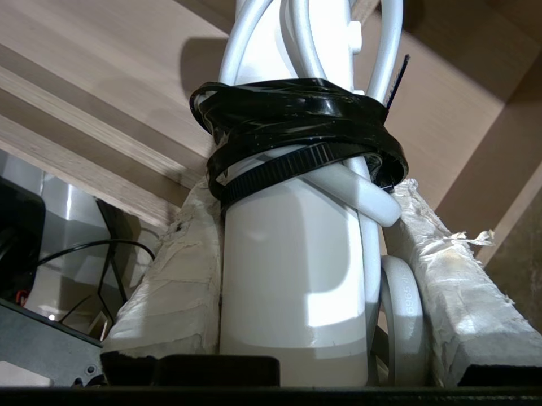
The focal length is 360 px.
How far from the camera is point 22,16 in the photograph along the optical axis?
396 mm

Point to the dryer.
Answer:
(286, 271)

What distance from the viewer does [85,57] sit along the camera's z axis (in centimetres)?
41.0

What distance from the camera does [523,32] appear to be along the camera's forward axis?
444 millimetres

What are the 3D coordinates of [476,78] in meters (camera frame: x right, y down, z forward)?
(0.264, -0.160, 0.461)

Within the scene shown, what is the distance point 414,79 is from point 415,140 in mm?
76

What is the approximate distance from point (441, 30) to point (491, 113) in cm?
12.5

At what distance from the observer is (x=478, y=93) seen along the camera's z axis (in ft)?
1.524

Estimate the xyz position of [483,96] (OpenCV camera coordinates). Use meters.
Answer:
(0.275, -0.139, 0.465)

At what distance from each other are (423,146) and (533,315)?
238mm

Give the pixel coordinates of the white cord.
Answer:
(359, 192)

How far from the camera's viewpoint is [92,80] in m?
0.415

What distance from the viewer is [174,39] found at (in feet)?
1.369

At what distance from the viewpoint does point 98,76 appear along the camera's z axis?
16.34 inches

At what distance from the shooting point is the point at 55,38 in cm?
40.4

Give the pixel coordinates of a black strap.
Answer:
(304, 130)

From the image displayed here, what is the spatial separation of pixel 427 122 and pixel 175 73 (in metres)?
0.319

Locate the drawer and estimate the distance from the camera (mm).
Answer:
(83, 74), 413 mm
